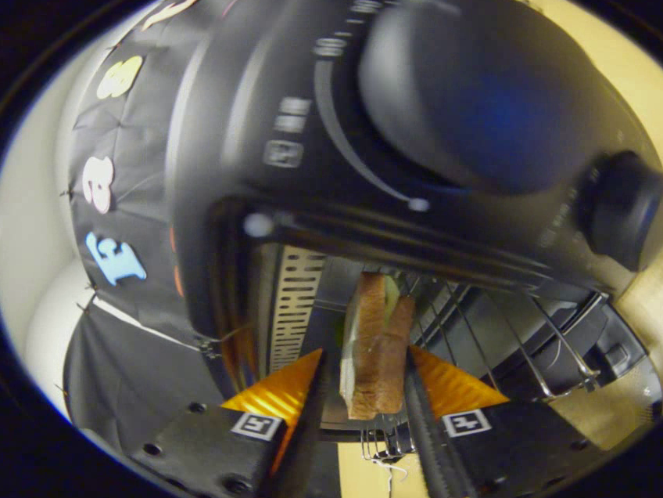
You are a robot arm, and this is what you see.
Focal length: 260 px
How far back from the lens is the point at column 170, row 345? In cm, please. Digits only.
92.2

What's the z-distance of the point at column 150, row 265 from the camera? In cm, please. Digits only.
81.0

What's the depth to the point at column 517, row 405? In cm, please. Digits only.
5.3

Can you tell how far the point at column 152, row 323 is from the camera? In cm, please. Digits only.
96.2

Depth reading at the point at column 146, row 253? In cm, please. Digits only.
78.8

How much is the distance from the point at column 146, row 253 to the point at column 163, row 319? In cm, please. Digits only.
36.8

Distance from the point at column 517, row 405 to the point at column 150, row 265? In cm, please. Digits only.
107.9

